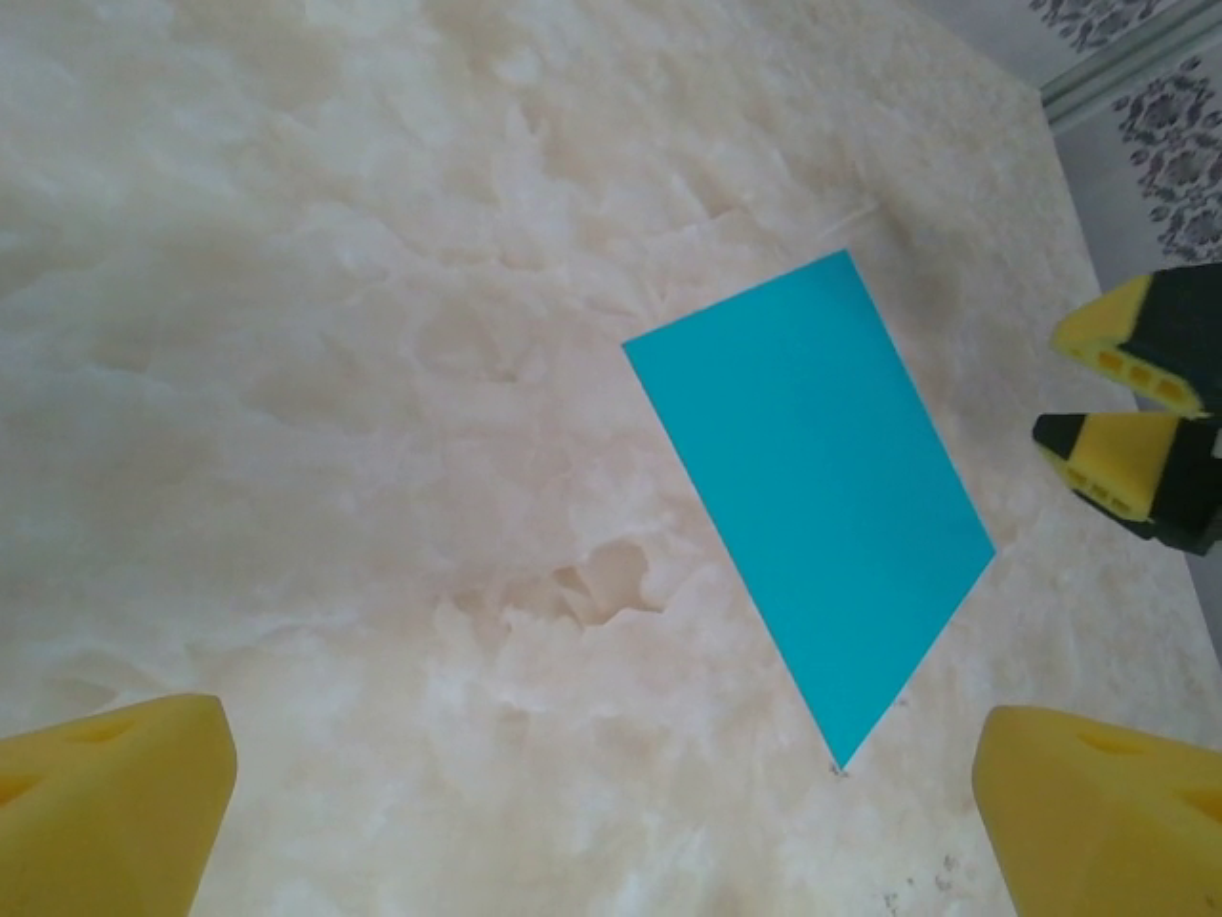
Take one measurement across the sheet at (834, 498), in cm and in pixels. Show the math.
Physical size ≈ 18.9 cm
Edges: (734, 297), (918, 665)
Apparent size = √((918 - 734)² + (665 - 297)²) = 411 px
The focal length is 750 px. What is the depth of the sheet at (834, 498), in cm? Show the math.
Distance from the camera = focal length × physical size / apparent size = 750 × 18.9 / 411 = 34.5 cm
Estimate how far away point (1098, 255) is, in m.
0.705
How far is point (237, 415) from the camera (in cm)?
19.8
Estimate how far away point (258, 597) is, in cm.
18.9
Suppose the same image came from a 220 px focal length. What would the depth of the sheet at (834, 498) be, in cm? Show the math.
Distance from the camera = focal length × physical size / apparent size = 220 × 18.9 / 411 = 10.1 cm
